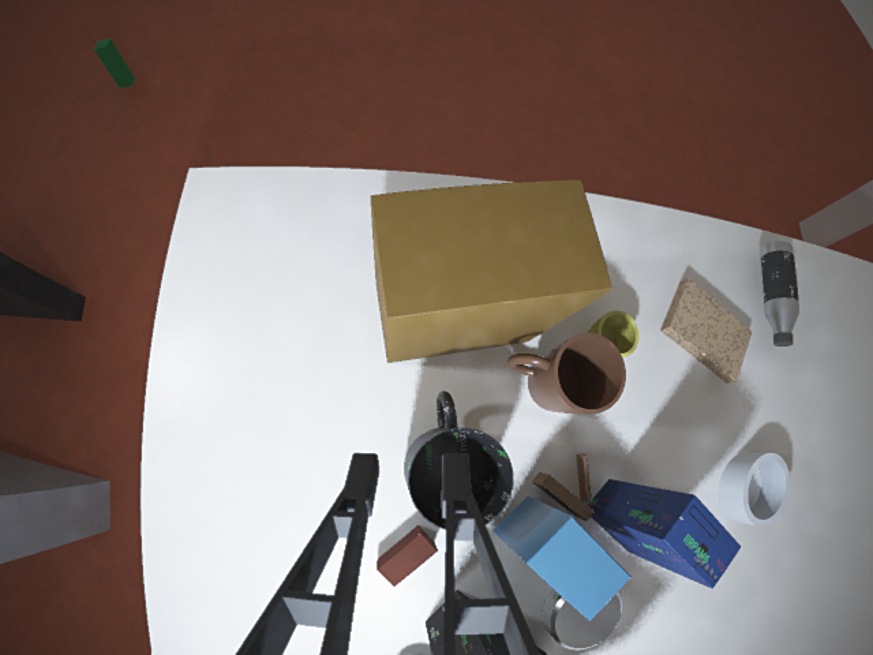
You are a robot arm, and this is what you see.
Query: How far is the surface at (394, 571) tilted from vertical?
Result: ~90 degrees
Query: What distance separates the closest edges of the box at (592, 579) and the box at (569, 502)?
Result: ~1.4 cm
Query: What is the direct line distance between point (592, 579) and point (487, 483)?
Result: ~14.2 cm
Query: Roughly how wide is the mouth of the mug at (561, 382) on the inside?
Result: ~6.5 cm
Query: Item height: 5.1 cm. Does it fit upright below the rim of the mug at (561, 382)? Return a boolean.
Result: true
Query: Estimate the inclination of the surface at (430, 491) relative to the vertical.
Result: ~90 degrees
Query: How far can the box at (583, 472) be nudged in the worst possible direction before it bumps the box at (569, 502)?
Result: ~0.5 cm
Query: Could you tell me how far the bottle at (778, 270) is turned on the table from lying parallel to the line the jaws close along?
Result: ~80 degrees
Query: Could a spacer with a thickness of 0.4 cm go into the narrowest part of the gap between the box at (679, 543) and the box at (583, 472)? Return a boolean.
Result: true
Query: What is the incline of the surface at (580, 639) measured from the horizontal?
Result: ~0 degrees
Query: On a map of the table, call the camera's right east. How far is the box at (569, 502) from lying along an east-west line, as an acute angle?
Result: ~40 degrees
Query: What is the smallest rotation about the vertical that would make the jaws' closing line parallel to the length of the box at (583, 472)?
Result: ~84 degrees
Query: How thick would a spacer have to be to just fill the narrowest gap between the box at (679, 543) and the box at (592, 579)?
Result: ~3.2 cm
